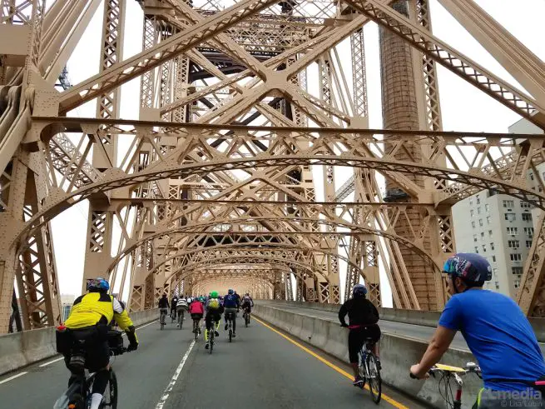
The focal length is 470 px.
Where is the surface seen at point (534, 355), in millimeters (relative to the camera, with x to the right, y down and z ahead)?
(1381, 794, 2451)

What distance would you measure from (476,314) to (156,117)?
51.5ft

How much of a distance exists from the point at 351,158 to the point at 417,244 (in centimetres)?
1091

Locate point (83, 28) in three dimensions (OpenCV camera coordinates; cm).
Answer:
(-645, -599, 1588)

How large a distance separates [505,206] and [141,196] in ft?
172

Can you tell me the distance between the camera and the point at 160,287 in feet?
139

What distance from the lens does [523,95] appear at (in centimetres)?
1365

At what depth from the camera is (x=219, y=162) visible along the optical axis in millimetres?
14141

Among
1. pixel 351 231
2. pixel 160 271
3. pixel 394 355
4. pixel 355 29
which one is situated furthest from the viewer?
pixel 160 271

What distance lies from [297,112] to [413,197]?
13.4 m

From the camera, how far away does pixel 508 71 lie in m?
14.4

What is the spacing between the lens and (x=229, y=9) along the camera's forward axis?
13.0 m

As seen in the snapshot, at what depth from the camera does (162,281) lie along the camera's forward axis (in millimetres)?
42531

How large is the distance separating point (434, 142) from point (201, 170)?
26.2 ft

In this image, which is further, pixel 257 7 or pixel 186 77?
pixel 186 77

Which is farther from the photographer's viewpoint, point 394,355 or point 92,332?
point 394,355

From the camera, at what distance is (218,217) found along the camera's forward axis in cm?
2986

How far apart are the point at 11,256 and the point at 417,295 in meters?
33.0

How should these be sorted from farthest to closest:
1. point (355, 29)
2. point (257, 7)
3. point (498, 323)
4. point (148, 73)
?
point (148, 73), point (355, 29), point (257, 7), point (498, 323)

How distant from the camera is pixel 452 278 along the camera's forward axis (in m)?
2.88

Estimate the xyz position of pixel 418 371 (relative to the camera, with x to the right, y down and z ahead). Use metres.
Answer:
(0.88, 1.00, 2.80)

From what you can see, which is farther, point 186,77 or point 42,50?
point 186,77

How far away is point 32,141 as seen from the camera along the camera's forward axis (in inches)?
492
